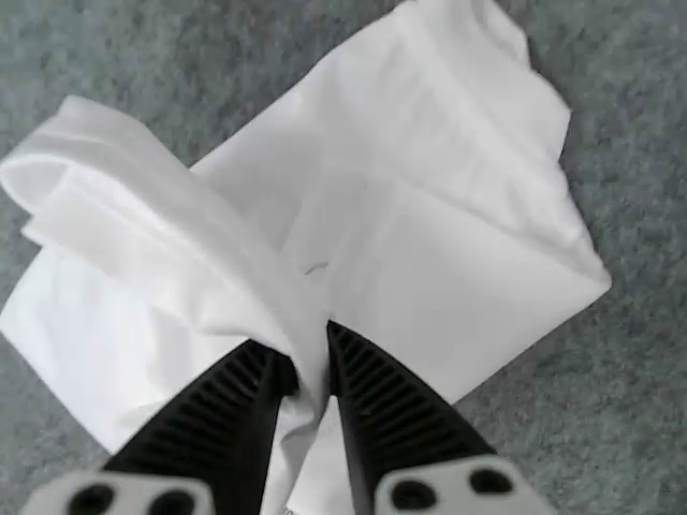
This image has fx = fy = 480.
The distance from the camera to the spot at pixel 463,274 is 20 cm.
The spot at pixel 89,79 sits 21 cm from the camera.
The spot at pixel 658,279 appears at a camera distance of 20 cm.
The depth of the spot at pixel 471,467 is 7 cm.
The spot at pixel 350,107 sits 20 cm from the camera.
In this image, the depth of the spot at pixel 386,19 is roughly 20 cm.
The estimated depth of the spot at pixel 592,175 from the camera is 20 cm.
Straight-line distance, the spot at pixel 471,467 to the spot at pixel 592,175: 17 cm.
